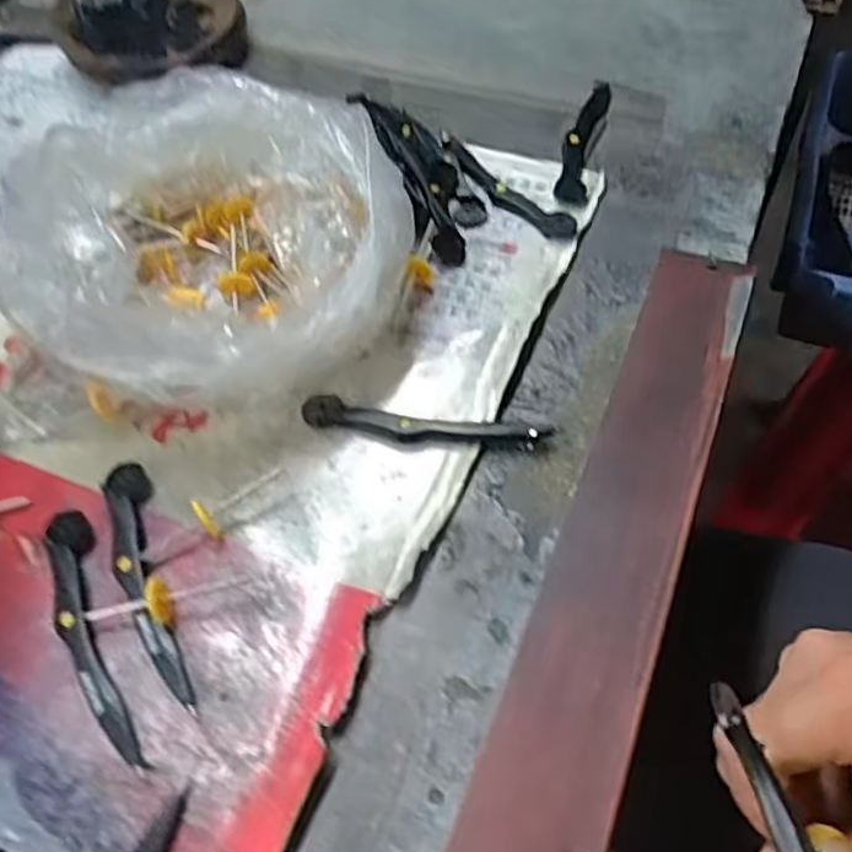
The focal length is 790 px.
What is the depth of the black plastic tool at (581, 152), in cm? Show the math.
Edge pixels: (596, 82), (566, 206)
Actual size across the line of sight: about 7.4 cm
Apparent size = sqrt((596 - 566)^2 + (206 - 82)^2) = 128 px
Depth = focal length * actual size / apparent size = 790 * 7.4 / 128 = 45.7 cm
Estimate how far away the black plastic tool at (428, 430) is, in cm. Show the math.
Edge pixels: (301, 408), (548, 442)
Actual size across the line of sight: about 11.1 cm
Apparent size = sqrt((548 - 301)^2 + (442 - 408)^2) = 249 px
Depth = focal length * actual size / apparent size = 790 * 11.1 / 249 = 35.2 cm
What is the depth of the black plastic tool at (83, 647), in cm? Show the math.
Edge pixels: (66, 510), (126, 762)
Actual size across the line of sight: about 9.9 cm
Apparent size = sqrt((126 - 66)^2 + (762 - 510)^2) = 259 px
Depth = focal length * actual size / apparent size = 790 * 9.9 / 259 = 30.2 cm
